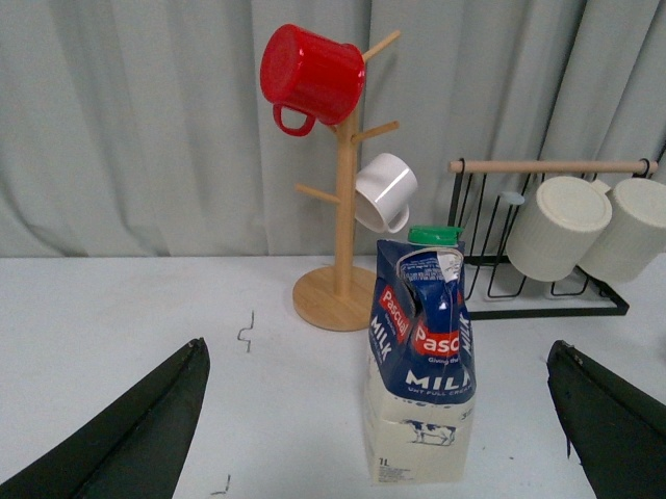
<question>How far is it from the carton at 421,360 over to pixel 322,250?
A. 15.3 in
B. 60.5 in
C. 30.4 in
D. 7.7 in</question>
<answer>A. 15.3 in</answer>
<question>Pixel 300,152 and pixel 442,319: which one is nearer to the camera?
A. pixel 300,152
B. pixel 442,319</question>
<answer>B. pixel 442,319</answer>
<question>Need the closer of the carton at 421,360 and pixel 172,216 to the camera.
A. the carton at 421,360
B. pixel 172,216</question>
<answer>A. the carton at 421,360</answer>
